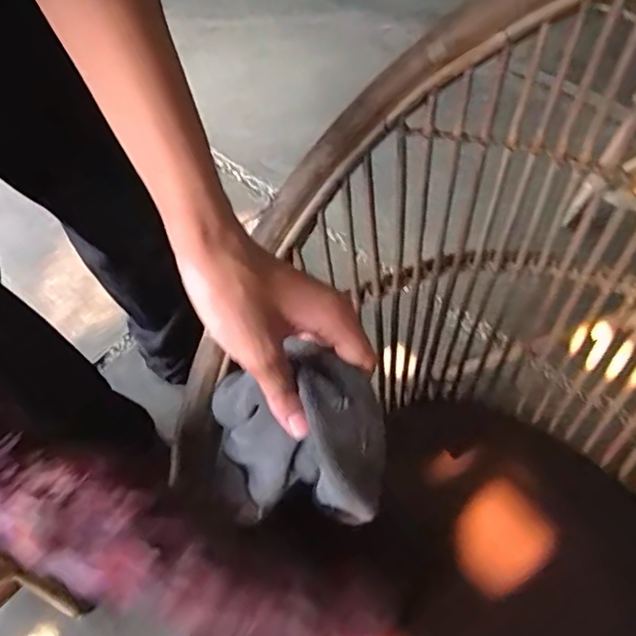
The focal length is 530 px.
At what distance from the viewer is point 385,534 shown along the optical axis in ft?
1.473

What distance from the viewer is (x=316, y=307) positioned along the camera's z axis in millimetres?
294

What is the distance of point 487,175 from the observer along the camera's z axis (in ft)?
1.402

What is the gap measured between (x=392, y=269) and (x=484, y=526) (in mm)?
235

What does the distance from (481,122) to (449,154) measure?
32 millimetres

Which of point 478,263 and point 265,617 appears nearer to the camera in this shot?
point 265,617

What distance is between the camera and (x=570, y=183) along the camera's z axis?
41.7 centimetres

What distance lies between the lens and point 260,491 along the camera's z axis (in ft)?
1.266

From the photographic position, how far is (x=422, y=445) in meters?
0.501

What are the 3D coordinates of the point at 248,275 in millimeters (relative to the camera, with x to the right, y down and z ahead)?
(-37, -23, 279)

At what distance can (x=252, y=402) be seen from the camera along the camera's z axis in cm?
34.5

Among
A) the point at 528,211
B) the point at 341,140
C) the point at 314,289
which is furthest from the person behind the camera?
the point at 528,211

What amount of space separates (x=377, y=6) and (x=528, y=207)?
148.8 centimetres

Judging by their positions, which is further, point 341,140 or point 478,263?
point 478,263

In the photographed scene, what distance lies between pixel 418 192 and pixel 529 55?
0.124m

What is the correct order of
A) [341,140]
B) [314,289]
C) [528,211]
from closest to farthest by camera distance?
[314,289], [341,140], [528,211]

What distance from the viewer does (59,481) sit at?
35.8 centimetres

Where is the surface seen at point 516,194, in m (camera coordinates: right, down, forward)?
(0.165, -0.102, 0.437)

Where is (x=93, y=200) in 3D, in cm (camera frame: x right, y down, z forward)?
(-22.2, -11.6, 52.3)

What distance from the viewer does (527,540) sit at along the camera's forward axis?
1.433 ft

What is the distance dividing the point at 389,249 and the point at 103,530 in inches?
12.20

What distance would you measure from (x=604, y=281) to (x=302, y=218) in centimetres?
26.8

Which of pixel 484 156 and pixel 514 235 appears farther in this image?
pixel 514 235
